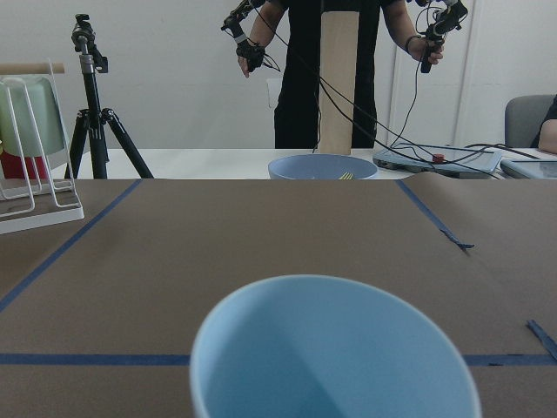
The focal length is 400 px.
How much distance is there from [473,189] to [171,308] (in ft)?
1.540

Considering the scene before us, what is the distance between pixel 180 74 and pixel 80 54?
167.1 cm

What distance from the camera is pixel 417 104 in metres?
2.456

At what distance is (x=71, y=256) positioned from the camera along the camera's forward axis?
392 mm

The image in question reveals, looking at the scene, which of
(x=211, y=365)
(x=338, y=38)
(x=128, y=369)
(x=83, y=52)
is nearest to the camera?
(x=211, y=365)

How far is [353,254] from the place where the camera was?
1.304ft

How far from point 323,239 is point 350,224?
5.6cm

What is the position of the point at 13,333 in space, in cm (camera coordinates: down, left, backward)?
(8.7, 18.8, -28.5)

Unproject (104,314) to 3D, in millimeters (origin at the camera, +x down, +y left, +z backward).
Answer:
(78, 132, -306)

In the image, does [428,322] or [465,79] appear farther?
[465,79]

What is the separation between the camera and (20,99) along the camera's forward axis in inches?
17.58

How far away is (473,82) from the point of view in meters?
2.435

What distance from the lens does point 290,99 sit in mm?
1510

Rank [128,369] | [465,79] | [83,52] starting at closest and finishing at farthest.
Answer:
1. [128,369]
2. [83,52]
3. [465,79]

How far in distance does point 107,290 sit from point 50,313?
0.147 ft

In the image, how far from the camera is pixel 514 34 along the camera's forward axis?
2350 millimetres

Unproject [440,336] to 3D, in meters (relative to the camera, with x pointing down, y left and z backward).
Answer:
(0.050, -0.065, -0.161)

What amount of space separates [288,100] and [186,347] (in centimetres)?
134.9

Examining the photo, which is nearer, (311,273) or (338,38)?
(311,273)

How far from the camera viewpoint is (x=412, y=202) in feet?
1.750

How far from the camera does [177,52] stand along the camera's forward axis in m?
2.282

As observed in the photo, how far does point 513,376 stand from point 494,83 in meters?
2.636

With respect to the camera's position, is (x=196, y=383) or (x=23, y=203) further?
(x=23, y=203)
